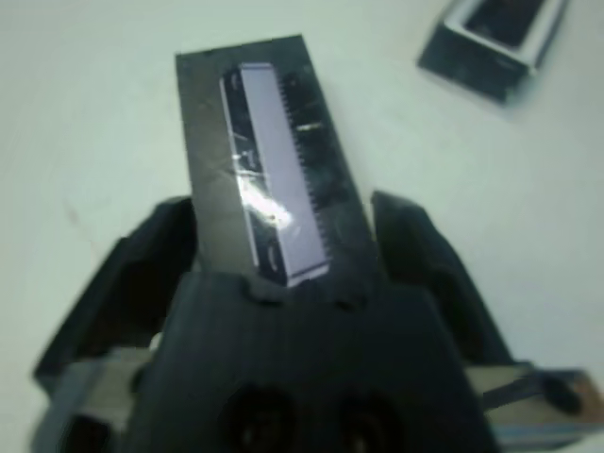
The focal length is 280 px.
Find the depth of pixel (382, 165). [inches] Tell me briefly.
From the lens, pixel (382, 165) is about 4.7 inches away.
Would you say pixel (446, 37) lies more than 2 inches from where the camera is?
Yes
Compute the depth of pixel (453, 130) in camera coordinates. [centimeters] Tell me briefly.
Seen from the camera, pixel (453, 130) lies at a depth of 12.5 centimeters.
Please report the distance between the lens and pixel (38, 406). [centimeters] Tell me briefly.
From the lens, pixel (38, 406) is about 9.1 centimeters away.
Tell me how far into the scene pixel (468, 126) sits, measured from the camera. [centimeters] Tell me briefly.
From where the picture was taken, pixel (468, 126) is about 12.5 centimeters away.
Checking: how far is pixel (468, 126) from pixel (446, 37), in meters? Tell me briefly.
Straight-line distance, pixel (468, 126) to pixel (446, 37): 0.042 meters.
